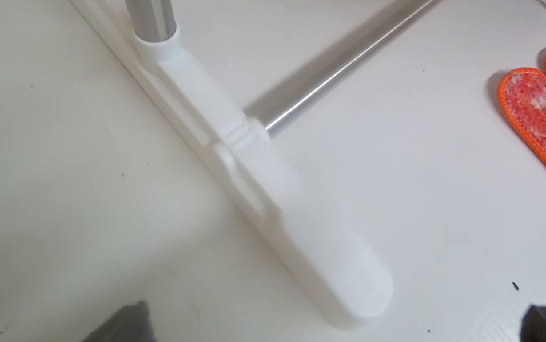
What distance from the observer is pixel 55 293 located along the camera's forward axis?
0.235 m

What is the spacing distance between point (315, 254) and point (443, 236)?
0.349ft

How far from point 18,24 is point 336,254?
10.63 inches

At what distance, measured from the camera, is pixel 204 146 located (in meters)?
0.238

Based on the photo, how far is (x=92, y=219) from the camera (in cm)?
24.9

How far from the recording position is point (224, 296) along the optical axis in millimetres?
237

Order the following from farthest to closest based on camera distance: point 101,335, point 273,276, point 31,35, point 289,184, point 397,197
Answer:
point 31,35
point 397,197
point 273,276
point 289,184
point 101,335

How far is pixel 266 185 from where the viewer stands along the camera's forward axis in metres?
0.215

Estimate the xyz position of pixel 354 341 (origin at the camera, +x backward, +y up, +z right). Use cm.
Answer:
(-23.1, -9.0, 4.9)

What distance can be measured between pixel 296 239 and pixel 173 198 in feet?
0.294

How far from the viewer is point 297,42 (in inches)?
12.07

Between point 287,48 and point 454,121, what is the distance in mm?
146

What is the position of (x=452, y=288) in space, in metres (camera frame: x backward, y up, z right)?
(-0.243, -0.070, 0.116)

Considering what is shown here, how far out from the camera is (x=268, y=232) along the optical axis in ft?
0.760

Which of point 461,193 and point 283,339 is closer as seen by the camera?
point 283,339

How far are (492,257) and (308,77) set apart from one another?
0.589 ft

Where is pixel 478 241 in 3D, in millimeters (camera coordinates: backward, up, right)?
(-254, -46, 143)

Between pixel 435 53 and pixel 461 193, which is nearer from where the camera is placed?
pixel 461 193

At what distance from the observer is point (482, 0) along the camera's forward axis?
344 mm

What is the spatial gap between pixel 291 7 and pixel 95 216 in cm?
20.6

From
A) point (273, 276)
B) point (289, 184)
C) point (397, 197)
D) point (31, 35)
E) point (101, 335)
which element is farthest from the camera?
point (31, 35)

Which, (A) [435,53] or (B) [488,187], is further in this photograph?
(A) [435,53]

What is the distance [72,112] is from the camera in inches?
10.73
